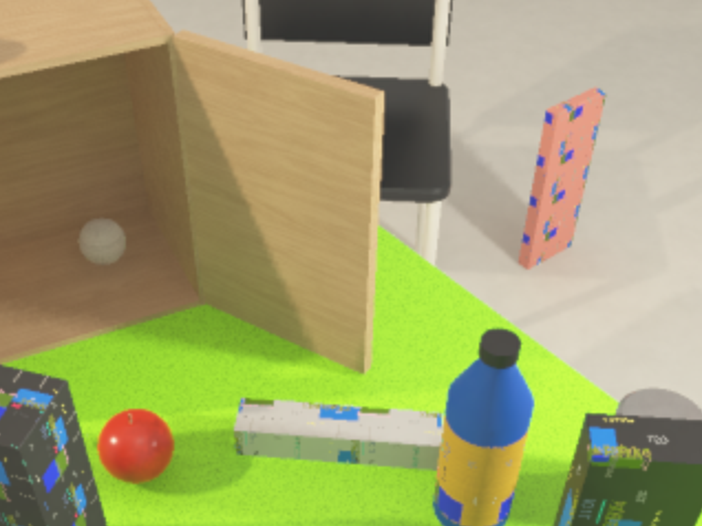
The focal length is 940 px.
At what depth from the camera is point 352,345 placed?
0.918 metres

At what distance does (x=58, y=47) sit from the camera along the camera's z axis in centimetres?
80.4

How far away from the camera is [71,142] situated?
104.1 cm

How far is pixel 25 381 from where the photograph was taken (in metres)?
0.642

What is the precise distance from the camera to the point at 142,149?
1068 millimetres

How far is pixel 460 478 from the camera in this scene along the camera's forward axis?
0.745 metres

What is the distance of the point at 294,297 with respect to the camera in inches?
36.42
